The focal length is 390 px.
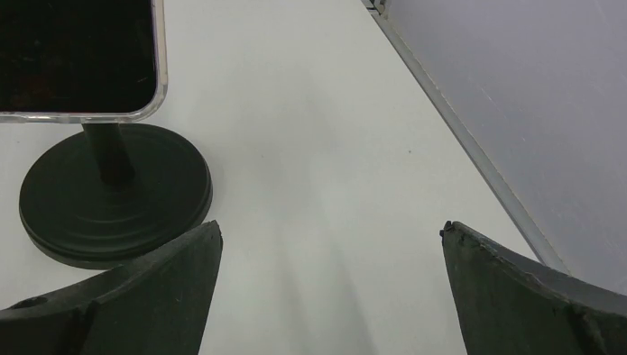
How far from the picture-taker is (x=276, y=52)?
0.409 m

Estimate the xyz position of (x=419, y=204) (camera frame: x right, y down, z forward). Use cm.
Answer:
(8.4, 2.1, 30.1)

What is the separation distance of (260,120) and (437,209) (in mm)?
164

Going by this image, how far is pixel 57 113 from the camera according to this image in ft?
0.426

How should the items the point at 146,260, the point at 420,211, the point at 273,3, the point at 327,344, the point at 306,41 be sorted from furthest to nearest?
the point at 273,3, the point at 306,41, the point at 420,211, the point at 327,344, the point at 146,260

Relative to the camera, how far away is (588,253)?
1.004 feet

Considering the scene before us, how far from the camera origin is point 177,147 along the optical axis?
28.5cm

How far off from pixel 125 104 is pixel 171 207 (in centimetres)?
12.9

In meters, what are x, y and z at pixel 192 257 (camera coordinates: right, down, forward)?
(-0.037, 0.024, 0.121)

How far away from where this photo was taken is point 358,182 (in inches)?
12.05

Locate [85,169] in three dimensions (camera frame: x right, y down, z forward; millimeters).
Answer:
(-148, -5, 261)

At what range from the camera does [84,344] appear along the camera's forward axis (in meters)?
0.070

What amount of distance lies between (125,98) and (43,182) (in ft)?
0.531

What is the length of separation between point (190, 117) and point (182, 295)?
9.41 inches

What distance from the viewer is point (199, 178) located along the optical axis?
0.270m

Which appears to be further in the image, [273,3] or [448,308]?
[273,3]

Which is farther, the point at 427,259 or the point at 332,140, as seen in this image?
the point at 332,140

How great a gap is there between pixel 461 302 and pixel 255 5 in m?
0.435

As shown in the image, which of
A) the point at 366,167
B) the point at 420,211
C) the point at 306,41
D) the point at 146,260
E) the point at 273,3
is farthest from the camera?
the point at 273,3

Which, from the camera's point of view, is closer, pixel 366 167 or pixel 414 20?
pixel 366 167

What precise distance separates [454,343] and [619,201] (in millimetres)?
174

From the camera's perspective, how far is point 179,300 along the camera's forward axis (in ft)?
0.362

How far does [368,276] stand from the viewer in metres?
0.253
